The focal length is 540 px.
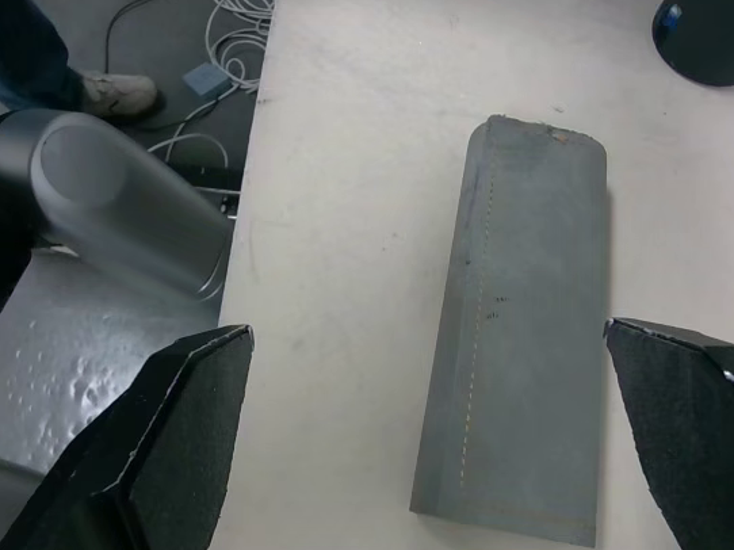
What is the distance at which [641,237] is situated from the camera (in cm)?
23.3

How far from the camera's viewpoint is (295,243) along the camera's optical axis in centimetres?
21.9

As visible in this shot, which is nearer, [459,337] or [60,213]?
[459,337]

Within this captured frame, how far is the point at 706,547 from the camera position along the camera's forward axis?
7.2 cm

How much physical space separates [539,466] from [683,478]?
3.94 inches

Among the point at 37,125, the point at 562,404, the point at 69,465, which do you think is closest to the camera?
the point at 69,465

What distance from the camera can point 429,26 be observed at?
0.269 m

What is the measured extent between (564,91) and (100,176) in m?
0.290

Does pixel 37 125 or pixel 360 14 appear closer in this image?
pixel 360 14

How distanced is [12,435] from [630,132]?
0.893 metres

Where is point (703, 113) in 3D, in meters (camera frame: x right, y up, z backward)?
(0.169, 0.081, -0.268)

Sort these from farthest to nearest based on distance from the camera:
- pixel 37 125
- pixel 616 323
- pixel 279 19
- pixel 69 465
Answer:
pixel 37 125 → pixel 279 19 → pixel 616 323 → pixel 69 465

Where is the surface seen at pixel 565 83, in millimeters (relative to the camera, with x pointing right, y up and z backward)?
(98, 95, -265)

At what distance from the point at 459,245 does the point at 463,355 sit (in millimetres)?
47

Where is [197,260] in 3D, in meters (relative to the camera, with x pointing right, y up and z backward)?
(-0.141, 0.012, -0.445)

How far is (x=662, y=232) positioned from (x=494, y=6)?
144 millimetres

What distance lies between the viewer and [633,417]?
93 millimetres

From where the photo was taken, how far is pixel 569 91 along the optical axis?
26.3cm

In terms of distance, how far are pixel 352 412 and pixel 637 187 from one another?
0.540ft

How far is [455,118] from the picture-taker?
250 millimetres

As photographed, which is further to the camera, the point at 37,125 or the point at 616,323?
the point at 37,125

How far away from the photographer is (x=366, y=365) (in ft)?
0.666

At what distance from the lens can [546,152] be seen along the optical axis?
21.6 centimetres
